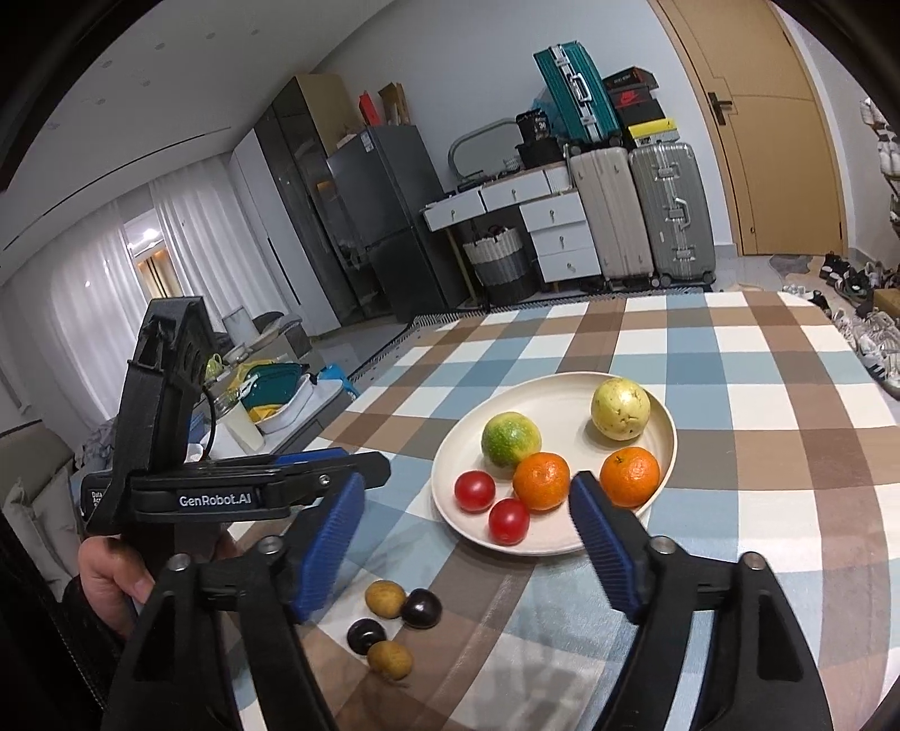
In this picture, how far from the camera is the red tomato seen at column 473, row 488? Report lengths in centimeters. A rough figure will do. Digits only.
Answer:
25
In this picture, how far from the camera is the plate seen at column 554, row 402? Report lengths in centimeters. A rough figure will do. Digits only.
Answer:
33
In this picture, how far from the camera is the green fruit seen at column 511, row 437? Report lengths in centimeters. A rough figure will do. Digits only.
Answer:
25
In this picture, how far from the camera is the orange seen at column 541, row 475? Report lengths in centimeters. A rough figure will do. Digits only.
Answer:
22
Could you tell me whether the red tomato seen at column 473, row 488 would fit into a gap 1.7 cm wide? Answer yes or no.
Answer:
No.
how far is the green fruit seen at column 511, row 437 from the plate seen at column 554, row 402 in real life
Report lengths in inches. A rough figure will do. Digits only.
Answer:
4
